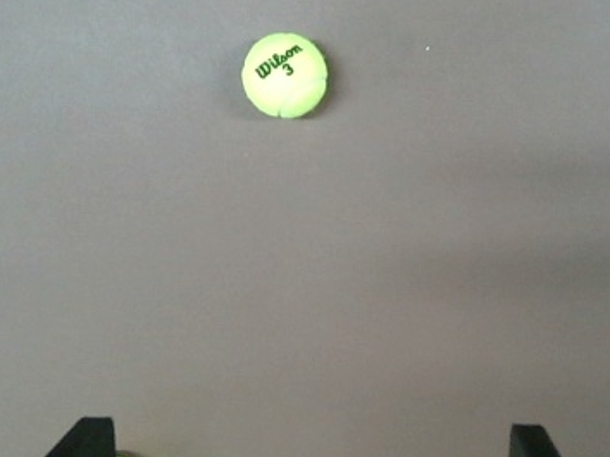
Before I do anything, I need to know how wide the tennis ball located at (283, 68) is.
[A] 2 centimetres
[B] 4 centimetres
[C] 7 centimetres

C

